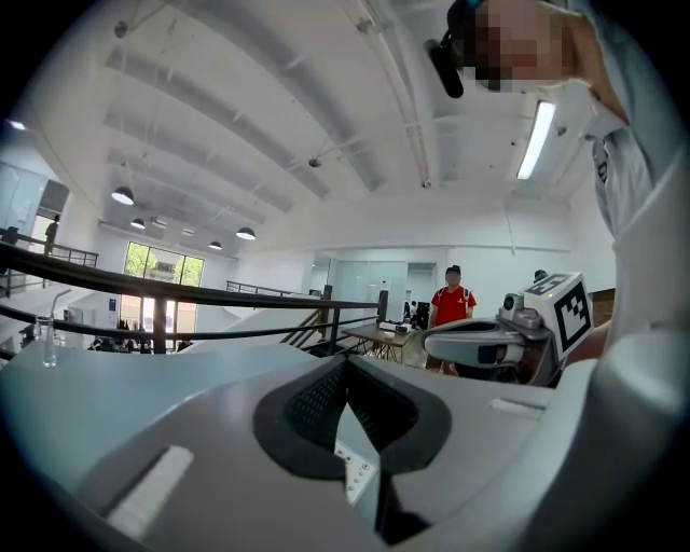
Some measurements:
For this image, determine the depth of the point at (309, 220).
4.44 meters

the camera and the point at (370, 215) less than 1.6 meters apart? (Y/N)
N

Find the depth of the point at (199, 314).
4.95 meters

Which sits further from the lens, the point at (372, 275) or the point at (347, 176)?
The point at (372, 275)

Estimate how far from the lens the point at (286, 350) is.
0.80 meters

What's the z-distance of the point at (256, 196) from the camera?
4.00 meters

